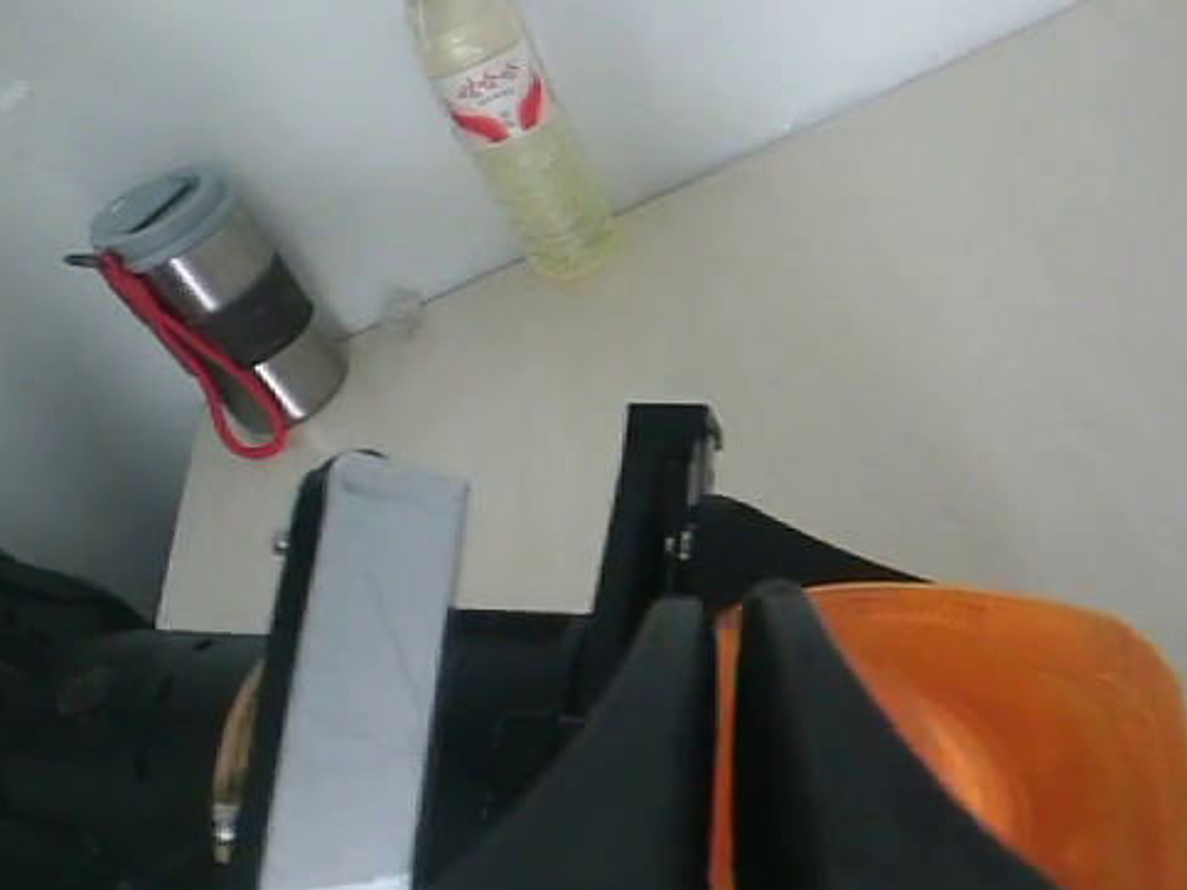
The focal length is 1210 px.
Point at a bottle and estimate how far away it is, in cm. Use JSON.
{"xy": [465, 25], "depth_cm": 66.9}
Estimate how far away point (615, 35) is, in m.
0.760
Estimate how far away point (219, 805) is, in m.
0.250
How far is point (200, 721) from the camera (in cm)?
26.2
